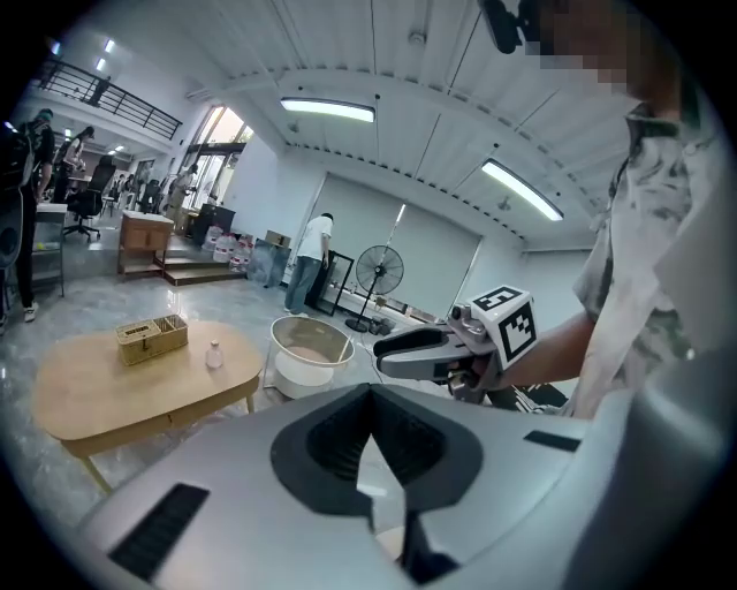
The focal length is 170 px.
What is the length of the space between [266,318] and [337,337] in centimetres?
121.2

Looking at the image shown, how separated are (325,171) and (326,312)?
3030 mm

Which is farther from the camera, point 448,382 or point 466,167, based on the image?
point 466,167

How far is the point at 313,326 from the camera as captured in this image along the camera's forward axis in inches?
60.07

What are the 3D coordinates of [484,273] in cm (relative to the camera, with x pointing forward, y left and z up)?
(339.5, -252.3, 47.3)

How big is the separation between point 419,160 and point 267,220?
129.97 inches

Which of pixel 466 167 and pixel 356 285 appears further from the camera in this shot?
pixel 356 285

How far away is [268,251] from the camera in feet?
9.575

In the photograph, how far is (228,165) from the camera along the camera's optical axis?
3.575 meters

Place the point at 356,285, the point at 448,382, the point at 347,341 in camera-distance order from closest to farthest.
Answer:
the point at 448,382
the point at 347,341
the point at 356,285

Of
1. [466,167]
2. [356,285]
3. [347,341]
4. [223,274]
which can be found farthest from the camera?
[356,285]

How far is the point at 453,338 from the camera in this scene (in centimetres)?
19.9

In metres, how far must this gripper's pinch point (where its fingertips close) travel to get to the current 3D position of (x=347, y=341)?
1.404

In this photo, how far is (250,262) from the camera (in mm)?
2982

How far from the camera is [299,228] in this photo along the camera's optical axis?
3.408m

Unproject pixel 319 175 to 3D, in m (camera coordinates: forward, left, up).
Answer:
(3.205, 1.054, 2.549)

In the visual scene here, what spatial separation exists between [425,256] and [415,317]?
1.345 meters

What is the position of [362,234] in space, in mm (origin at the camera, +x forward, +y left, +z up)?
(3514, 144, 1271)

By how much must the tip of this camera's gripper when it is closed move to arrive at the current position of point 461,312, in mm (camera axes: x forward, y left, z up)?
(104, -114, 30)

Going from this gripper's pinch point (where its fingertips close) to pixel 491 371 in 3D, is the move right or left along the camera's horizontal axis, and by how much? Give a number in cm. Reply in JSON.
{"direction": "right", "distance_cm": 13.1}

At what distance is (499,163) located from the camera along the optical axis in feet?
4.426

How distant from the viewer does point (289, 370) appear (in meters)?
1.119

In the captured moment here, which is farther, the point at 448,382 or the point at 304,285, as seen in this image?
the point at 304,285

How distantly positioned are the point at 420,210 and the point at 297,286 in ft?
9.492

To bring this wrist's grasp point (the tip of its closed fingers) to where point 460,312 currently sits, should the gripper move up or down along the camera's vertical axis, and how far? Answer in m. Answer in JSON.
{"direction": "up", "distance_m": 0.030}

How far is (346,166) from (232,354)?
384.4cm

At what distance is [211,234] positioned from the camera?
8.560ft
